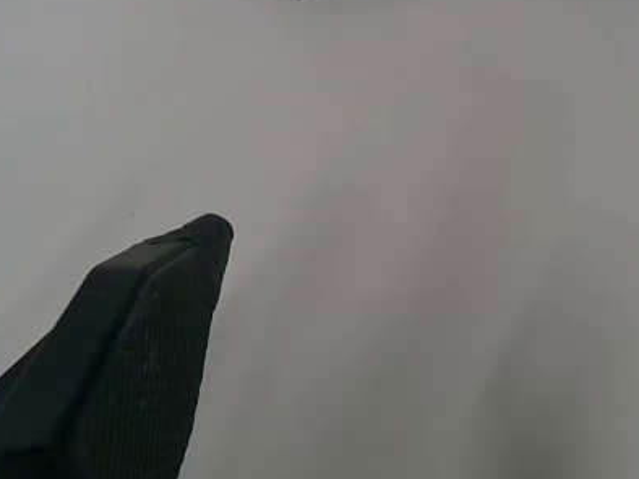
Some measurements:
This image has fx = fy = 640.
relative depth the point at [498, 397] wrt the point at [137, 304] (mm) ... 85
relative depth the point at [500, 323] wrt the point at [60, 434] (mm) ... 109
the point at [60, 434] to the point at [498, 397] dist (mm) ... 120
distance from the point at [137, 304] to the point at [500, 323] (mm) ... 118
